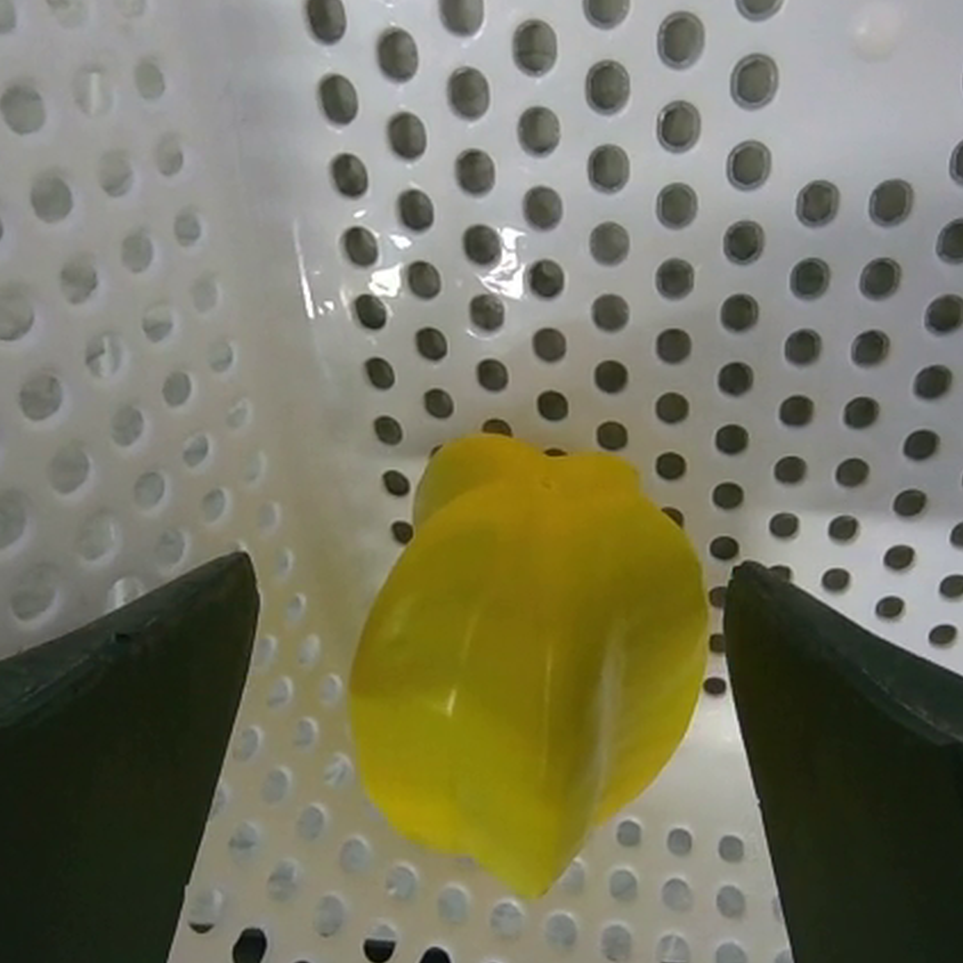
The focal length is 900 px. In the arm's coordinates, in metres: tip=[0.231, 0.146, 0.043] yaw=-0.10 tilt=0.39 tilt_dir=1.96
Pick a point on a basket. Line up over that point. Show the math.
Basket: at (170, 229)
Where the gripper would land: (482, 580)
Gap right in the image: about -0.049 m
Gap up in the image: about 0.054 m
Image right, in the arm's axes = (cos(yaw), sin(yaw)) = (cos(-0.10), sin(-0.10)) = (0.995, -0.100)
Image up, in the arm's axes = (-sin(yaw), cos(yaw)) = (0.100, 0.995)
Move = gap right * image right + gap up * image up = -0.049 * (0.995, -0.100) + 0.054 * (0.100, 0.995) = (-0.043, 0.059) m
New position = tip + move = (0.231, 0.146) + (-0.043, 0.059) = (0.188, 0.205) m
Distance to move = sqrt((-0.043)^2 + 0.059^2) = 0.073 m
Lined up before moving (within 0.02 m)? 0.073 >= 0.02, so no
